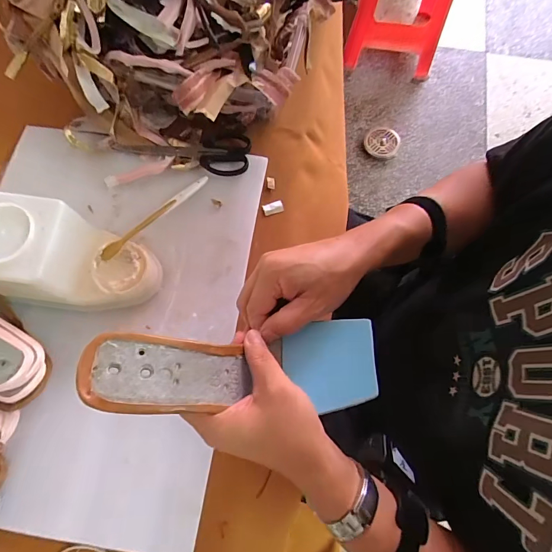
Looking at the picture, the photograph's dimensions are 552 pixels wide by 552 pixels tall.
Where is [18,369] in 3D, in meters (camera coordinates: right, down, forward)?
(-0.271, 0.098, 0.382)

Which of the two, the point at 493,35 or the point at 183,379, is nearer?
the point at 183,379

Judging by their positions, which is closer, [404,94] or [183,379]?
[183,379]

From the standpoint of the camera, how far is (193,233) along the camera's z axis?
51.0 centimetres

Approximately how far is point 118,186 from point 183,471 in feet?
1.278

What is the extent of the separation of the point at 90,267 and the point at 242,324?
0.672ft

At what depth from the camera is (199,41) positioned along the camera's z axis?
1.519ft

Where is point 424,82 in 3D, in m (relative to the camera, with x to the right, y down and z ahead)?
(0.608, -0.792, 1.487)

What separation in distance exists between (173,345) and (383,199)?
1192mm

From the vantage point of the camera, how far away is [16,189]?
532 mm

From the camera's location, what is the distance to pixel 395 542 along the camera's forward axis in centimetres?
29.3

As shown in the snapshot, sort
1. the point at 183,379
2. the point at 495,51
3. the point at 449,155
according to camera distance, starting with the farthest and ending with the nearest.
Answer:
the point at 495,51 → the point at 449,155 → the point at 183,379

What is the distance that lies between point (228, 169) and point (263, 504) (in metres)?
0.440

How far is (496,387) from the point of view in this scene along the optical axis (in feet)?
1.018

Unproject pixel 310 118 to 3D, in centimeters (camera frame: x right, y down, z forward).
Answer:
(5.5, -25.2, 58.0)

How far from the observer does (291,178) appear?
54.7cm

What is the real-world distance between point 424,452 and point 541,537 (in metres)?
0.130

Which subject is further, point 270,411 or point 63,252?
point 63,252

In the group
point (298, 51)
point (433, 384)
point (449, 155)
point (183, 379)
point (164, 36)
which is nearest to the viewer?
point (183, 379)

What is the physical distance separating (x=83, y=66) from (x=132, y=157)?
12.2 centimetres

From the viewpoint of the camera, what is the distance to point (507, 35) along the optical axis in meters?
1.557

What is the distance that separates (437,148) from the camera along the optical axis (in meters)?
1.389

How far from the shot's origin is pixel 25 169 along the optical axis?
53.9 centimetres
